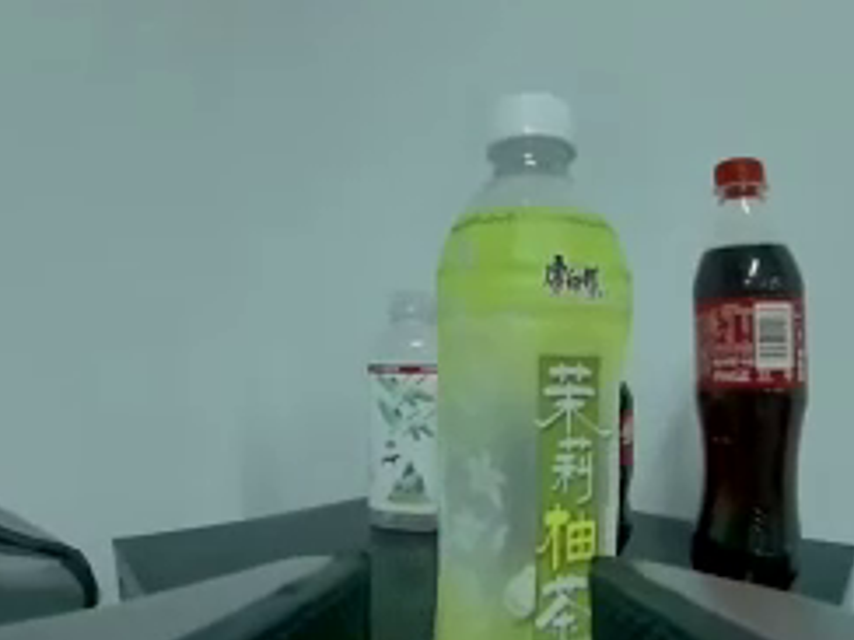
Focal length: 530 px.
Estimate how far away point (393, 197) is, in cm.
70.1
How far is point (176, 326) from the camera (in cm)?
90.3
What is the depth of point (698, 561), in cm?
27.5
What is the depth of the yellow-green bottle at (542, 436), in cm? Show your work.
Real size ≈ 5.3 cm
Edges: (439, 435), (618, 438)
Apparent size = √((618 − 439)² + (438 − 435)²) = 179 px
Depth = focal length × real size / apparent size = 530 × 5.3 / 179 = 15.7 cm
